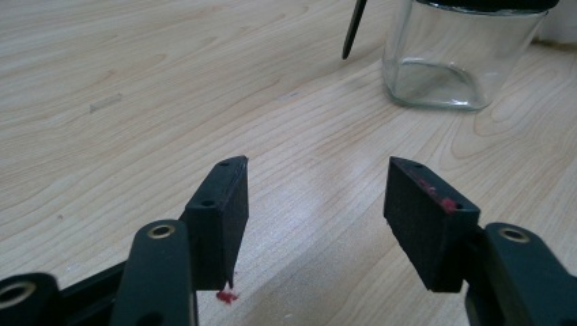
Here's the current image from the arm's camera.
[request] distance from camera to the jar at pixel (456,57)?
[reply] 0.178 m
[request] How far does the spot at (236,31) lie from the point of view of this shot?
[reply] 0.280 m
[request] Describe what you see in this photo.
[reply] Two black gripper fingers reach over a light wood-grain surface, with a clear glass jar with a black top and the end of a thin dark object behind them.
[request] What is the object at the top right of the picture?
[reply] A clear glass jar
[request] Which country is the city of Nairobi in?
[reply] Nairobi is in Kenya.
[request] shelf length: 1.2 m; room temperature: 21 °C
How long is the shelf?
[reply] The shelf is 1.2 m long.
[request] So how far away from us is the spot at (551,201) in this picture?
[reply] 0.152 m
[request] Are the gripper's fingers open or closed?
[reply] The gripper's fingers are open, with a gap between them.
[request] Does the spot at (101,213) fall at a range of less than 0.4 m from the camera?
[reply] yes
